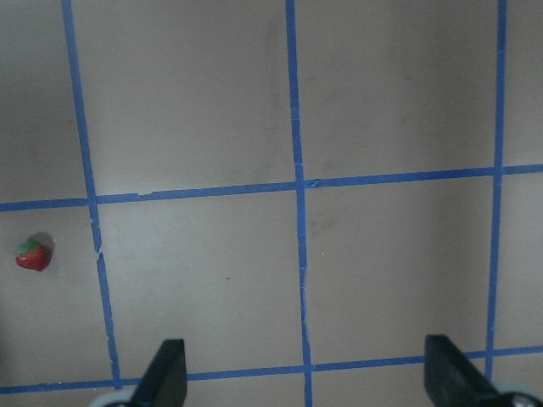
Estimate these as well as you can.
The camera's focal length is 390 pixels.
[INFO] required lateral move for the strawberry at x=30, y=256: left
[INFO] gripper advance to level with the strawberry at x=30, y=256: 0.281 m
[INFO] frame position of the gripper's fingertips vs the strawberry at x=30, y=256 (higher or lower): lower
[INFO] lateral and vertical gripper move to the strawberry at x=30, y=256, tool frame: left 0.290 m, down 0.031 m
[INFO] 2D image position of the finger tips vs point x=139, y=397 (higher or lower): higher
